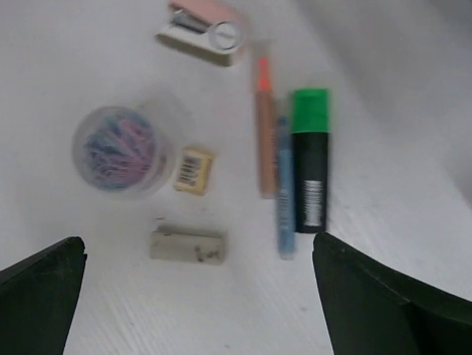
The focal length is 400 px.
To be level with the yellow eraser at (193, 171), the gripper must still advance 119 mm.
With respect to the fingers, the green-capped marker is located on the right.
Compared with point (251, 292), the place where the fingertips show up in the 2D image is higher.
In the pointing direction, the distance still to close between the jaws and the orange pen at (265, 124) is 147 mm.
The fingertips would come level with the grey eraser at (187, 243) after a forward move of 78 mm.
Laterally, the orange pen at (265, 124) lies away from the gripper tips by 46 mm to the right.
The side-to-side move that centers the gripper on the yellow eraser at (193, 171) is 8 mm to the left.
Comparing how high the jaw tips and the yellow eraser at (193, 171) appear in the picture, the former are lower.
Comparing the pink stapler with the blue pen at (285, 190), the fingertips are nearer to the blue pen.
